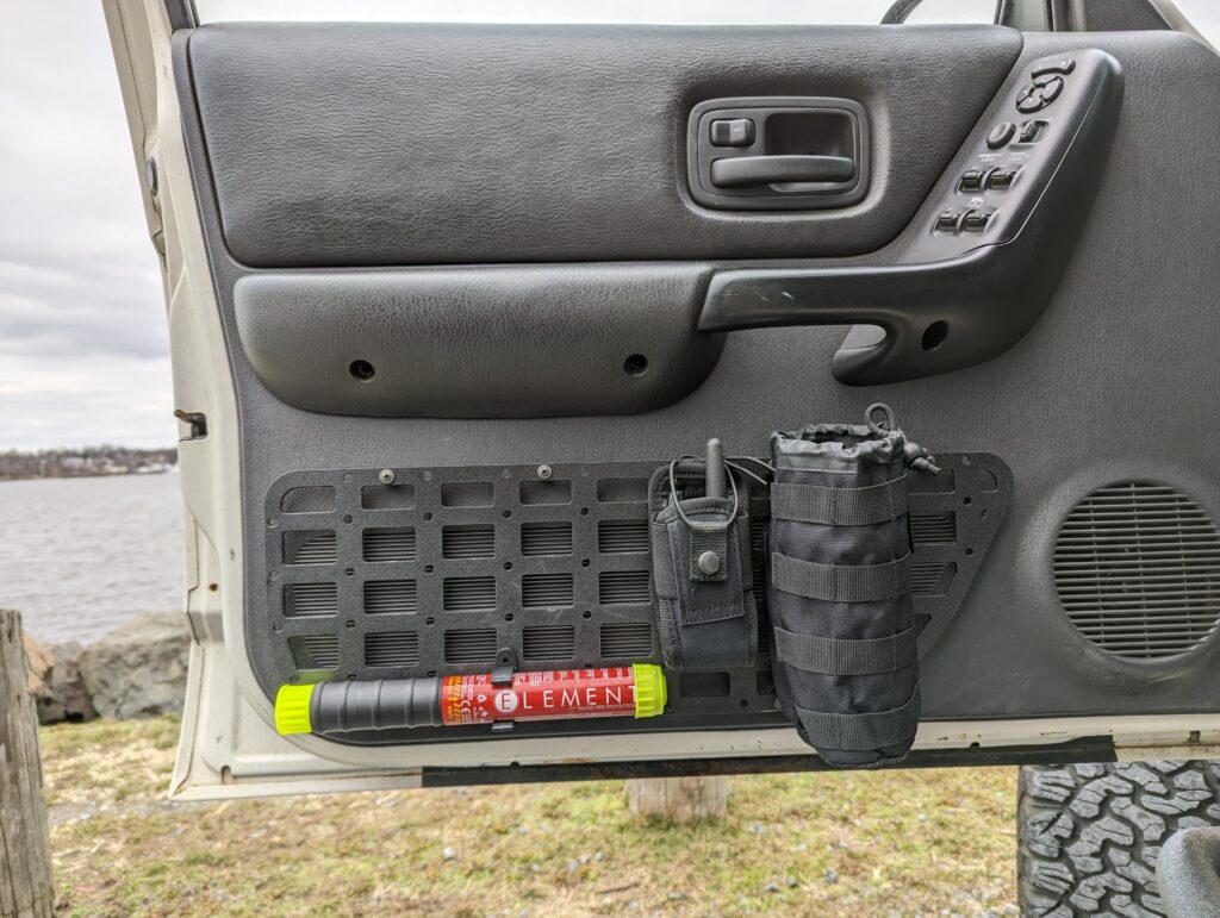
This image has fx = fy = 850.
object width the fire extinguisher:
3 cm
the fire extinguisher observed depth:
65 cm
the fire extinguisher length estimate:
30 cm
